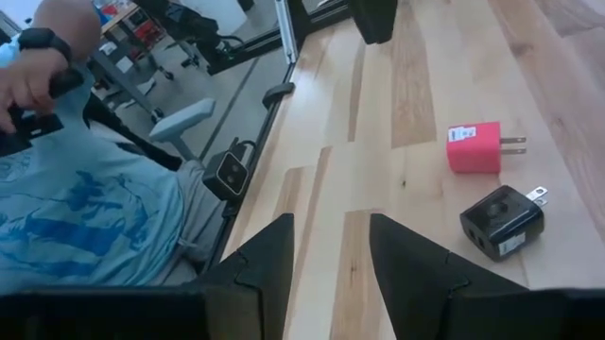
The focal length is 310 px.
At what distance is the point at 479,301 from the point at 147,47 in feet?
14.897

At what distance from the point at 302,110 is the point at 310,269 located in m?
0.264

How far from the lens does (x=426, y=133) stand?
12.54 inches

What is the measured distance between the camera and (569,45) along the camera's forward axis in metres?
0.307

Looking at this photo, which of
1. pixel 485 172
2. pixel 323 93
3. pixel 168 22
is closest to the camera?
pixel 485 172

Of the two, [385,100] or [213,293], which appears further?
[385,100]

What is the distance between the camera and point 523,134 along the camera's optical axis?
26.6 cm

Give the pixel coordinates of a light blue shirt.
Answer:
(85,216)

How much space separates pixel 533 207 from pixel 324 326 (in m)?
0.168

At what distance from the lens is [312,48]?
23.82 inches

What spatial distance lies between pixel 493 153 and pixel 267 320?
9.40 inches

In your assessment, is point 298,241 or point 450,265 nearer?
point 450,265

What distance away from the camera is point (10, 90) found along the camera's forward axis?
1.208 ft

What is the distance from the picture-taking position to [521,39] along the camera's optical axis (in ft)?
1.132

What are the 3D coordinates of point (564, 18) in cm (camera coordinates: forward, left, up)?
(33.4, -28.7, 17.0)

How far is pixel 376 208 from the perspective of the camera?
0.942ft

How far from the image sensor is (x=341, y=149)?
0.364 meters

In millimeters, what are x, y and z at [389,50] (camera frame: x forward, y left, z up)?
(462, -130, 185)
